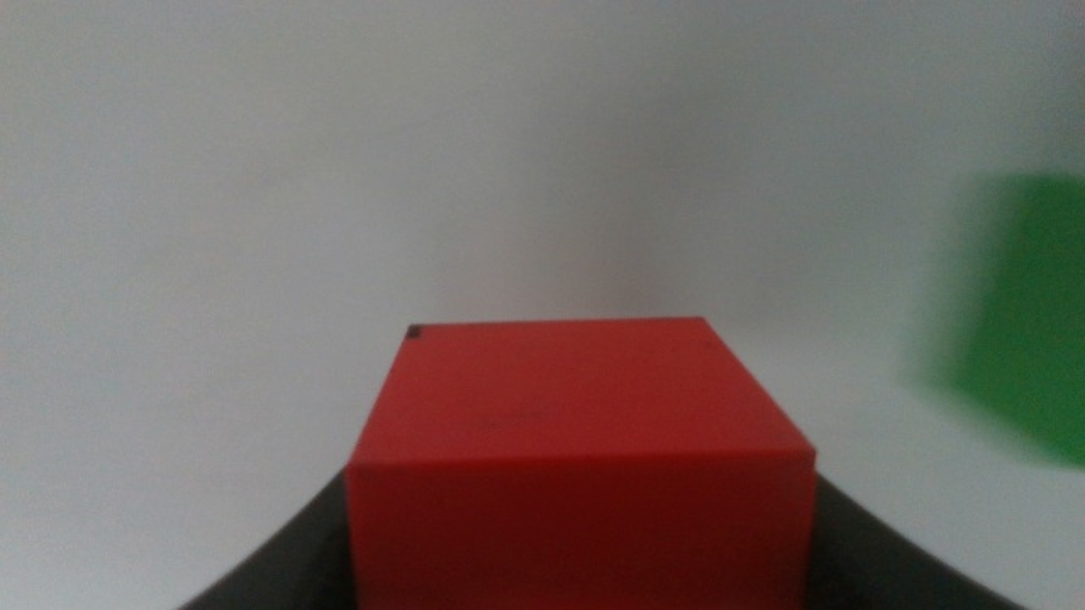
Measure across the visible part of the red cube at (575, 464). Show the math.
Actual size ≈ 5.3 cm
Opposite edges: (348, 464), (814, 464)
Size in pixels = 814 - 348 = 466 px
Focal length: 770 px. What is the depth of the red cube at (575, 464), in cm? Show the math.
Distance = focal length · actual size / size in pixels = 770 · 5.3 / 466 = 8.8 cm
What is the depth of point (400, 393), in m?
0.103
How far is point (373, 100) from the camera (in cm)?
16.3
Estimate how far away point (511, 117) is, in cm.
16.5
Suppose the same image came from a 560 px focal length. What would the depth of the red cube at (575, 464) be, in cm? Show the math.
Distance = focal length · actual size / size in pixels = 560 · 5.3 / 466 = 6.4 cm
